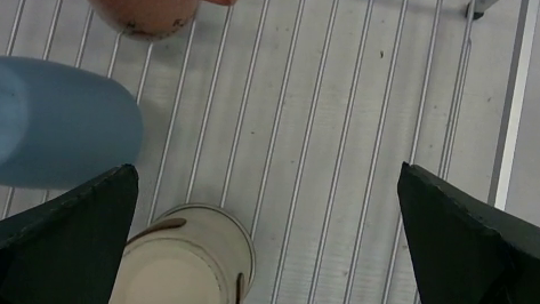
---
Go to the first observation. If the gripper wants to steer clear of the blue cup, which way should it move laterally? right
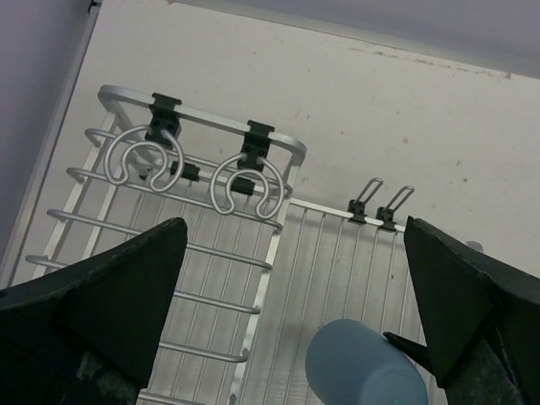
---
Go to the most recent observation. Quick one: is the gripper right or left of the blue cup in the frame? left
